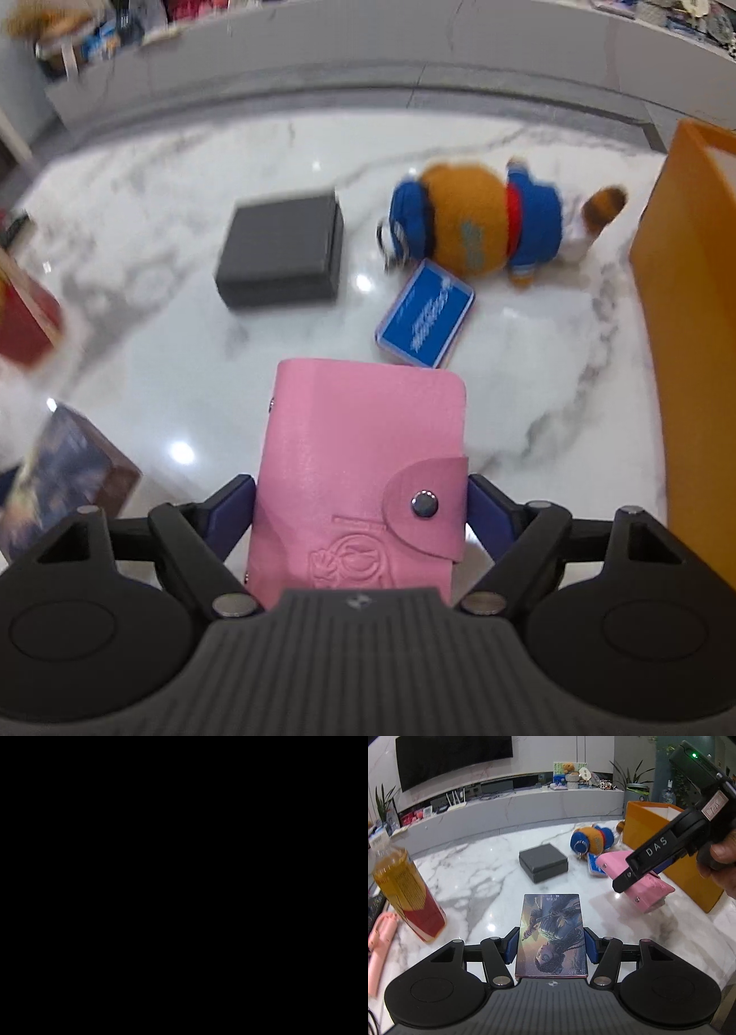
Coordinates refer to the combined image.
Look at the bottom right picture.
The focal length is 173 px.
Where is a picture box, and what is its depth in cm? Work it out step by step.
Position in the image: (551, 934)
Edges: (518, 937), (583, 935)
Size in pixels = √((583 − 518)² + (937 − 935)²) = 65 px
Physical size ≈ 5.0 cm
Distance from the camera = focal length × physical size / size in pixels = 173 × 5.0 / 65 = 13.3 cm
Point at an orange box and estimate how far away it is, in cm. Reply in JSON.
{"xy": [688, 876], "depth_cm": 26.0}
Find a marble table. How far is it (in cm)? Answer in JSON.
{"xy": [471, 878], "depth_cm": 32.9}
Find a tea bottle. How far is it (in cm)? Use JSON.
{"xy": [407, 892], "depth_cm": 16.1}
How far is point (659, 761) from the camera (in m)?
1.520
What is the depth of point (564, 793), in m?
1.469
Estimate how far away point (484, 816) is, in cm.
138.8
